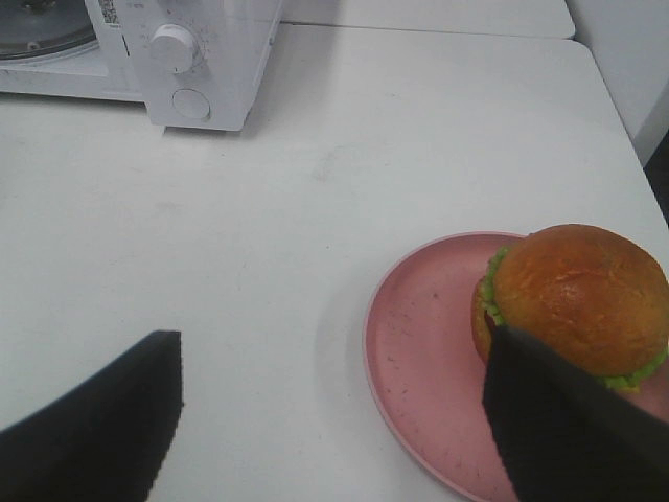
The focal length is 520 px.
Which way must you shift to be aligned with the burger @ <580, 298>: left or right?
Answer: Right.
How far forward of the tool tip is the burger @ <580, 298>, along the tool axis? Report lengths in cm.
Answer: 15.8 cm.
